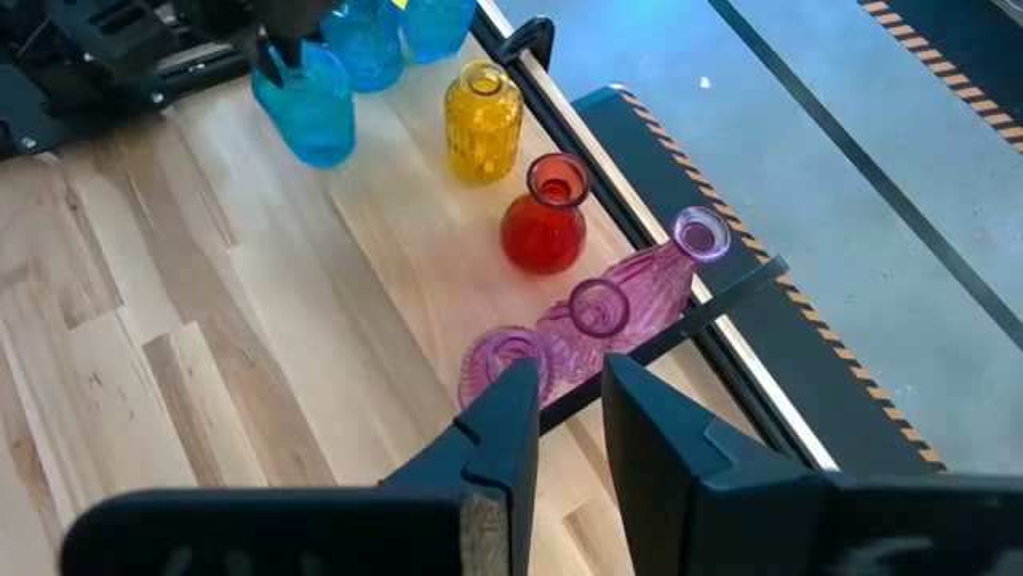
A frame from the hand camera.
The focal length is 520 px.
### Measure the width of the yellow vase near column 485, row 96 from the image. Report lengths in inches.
2.3 inches

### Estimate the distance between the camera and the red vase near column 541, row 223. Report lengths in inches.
14.8 inches

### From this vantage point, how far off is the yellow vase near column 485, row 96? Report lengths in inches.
14.8 inches

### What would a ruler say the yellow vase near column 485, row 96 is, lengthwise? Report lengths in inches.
3.8 inches

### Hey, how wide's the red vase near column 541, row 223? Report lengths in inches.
2.3 inches

